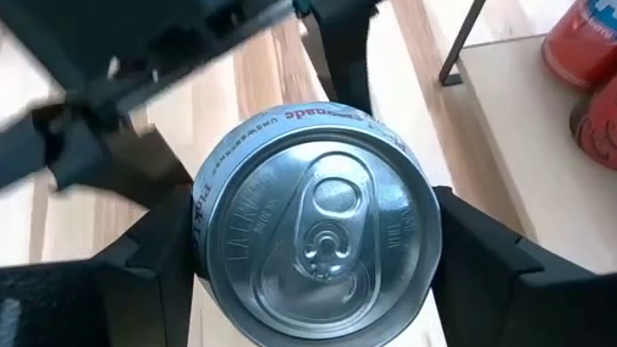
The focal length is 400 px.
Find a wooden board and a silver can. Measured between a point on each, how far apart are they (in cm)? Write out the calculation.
Wooden board: pixel (574, 198), depth ≈ 27.5 cm
Silver can: pixel (317, 216), depth ≈ 8.8 cm
Difference across the image ≈ 20.3 cm
Depth difference = 27.5 - 8.8 = 18.7 cm
Distance = √(difference across the image² + depth difference²) = √(20.3² + 18.7²) = 27.6 cm
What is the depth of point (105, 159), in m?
0.15
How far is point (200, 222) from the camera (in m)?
0.09
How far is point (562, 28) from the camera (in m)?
0.29
